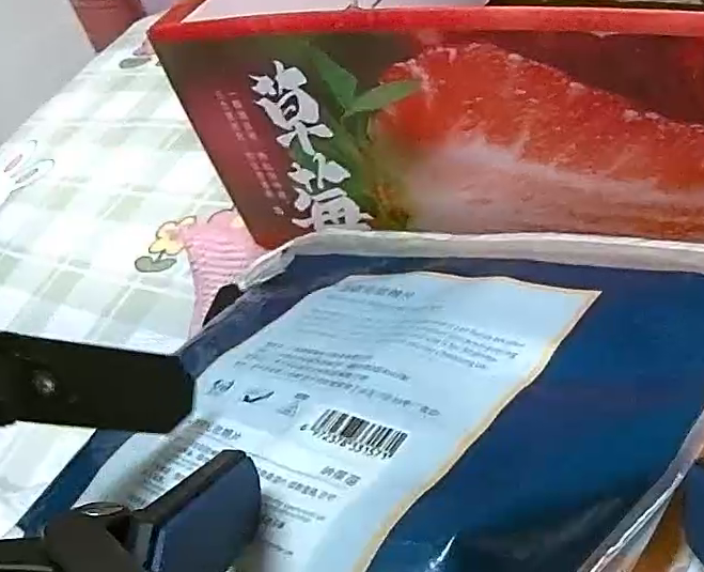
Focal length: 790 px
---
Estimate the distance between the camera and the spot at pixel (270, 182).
About 316mm

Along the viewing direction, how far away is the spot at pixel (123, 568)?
About 78mm

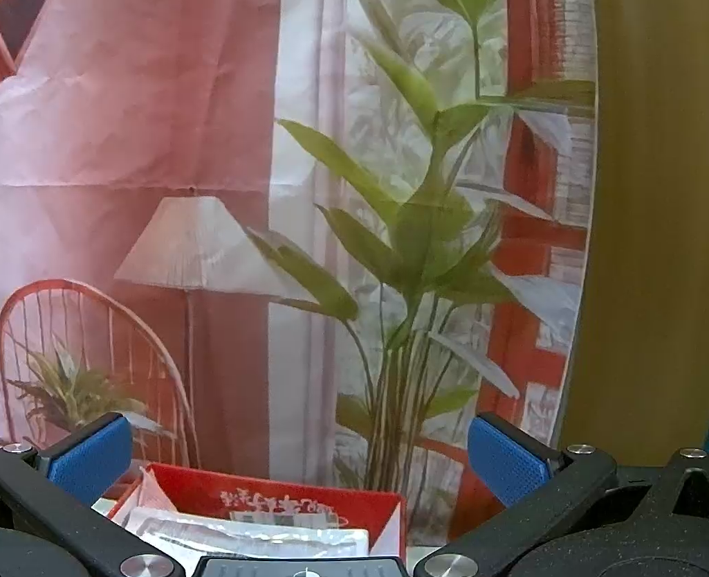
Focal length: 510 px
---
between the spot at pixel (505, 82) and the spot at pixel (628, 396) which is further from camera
The spot at pixel (628, 396)

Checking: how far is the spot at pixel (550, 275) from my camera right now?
About 589mm

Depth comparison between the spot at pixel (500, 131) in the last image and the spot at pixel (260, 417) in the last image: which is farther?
The spot at pixel (260, 417) in the last image

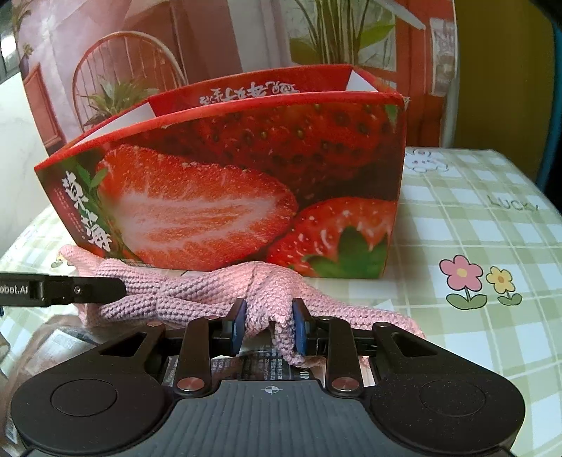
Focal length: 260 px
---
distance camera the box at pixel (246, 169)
About 138mm

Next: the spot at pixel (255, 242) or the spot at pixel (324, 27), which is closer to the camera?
The spot at pixel (255, 242)

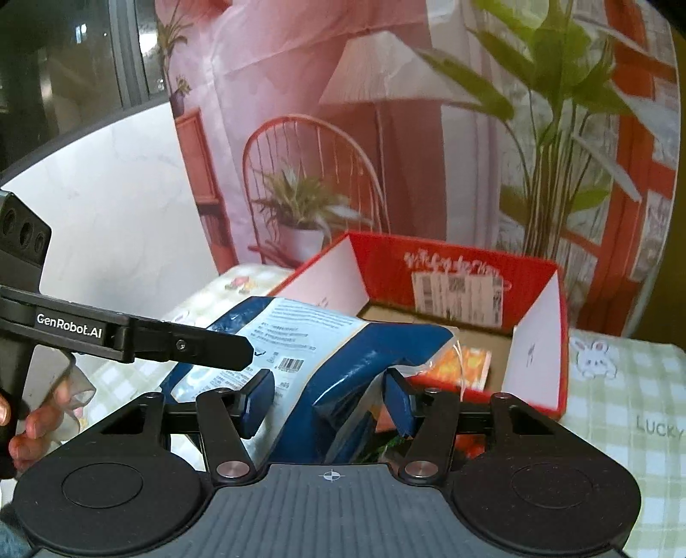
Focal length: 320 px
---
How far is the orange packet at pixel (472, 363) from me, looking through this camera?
About 339mm

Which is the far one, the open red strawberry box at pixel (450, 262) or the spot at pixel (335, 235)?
The spot at pixel (335, 235)

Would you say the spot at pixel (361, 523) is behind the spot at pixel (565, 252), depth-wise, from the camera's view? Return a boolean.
False

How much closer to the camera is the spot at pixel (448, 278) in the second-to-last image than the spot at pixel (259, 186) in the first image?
156mm

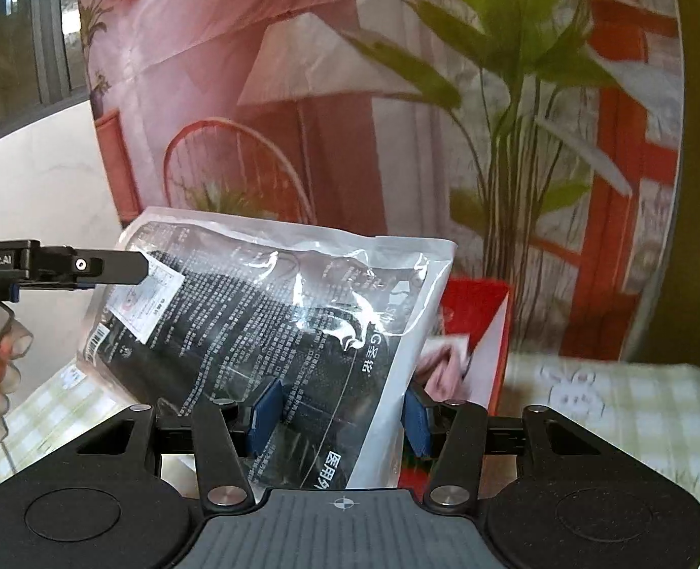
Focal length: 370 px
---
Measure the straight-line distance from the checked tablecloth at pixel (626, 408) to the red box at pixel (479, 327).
About 206mm

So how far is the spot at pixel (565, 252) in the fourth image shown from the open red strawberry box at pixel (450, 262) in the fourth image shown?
About 234mm

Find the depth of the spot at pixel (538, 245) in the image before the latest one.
About 448mm

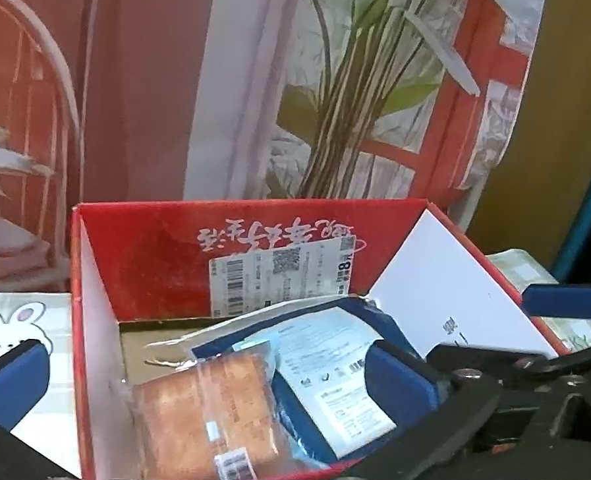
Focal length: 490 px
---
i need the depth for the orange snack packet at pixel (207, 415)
About 271mm

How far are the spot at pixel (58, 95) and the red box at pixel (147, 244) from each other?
About 170mm

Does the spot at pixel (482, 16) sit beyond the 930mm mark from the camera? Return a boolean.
False

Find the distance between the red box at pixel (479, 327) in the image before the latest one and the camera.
About 376mm

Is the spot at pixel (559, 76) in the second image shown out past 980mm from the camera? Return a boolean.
False

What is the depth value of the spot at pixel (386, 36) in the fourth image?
About 363mm

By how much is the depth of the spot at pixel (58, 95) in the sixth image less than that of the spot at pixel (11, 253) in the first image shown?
79mm

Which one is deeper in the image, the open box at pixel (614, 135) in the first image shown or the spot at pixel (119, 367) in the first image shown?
The open box at pixel (614, 135) in the first image shown

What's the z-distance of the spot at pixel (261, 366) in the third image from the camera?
About 127mm

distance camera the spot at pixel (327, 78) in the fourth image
About 466mm

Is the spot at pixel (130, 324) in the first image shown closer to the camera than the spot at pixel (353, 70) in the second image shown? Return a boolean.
True

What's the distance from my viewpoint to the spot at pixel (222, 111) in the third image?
About 117mm

